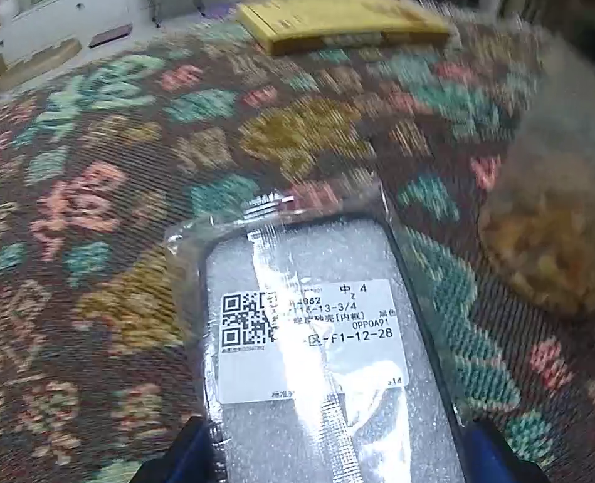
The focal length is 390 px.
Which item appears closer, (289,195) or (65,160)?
(289,195)

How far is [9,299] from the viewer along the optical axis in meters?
0.161

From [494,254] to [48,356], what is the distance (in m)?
0.205

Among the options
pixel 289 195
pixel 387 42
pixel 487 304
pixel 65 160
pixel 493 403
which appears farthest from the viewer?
pixel 387 42

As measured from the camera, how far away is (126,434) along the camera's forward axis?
0.120 m

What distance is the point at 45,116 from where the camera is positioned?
11.17 inches

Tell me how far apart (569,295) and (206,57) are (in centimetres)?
32.5

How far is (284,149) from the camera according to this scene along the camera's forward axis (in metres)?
0.217

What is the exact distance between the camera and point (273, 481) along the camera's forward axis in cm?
10.0

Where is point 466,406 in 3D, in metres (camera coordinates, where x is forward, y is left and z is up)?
(0.121, -0.061, -0.058)

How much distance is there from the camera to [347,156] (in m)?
0.212

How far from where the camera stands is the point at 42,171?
227 mm

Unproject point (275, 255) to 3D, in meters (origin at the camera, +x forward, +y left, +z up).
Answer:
(0.160, 0.009, -0.006)

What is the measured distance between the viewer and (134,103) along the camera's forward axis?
0.270m

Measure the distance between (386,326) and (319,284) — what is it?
3.0 cm

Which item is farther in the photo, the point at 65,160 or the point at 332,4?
the point at 332,4

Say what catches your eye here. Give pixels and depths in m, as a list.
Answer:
- flat yellow box (340, 19): 0.326 m
- white barcode label (308, 347): 0.126 m
- patterned tablecloth (83, 216): 0.193 m

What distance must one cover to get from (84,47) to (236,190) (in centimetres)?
254.3
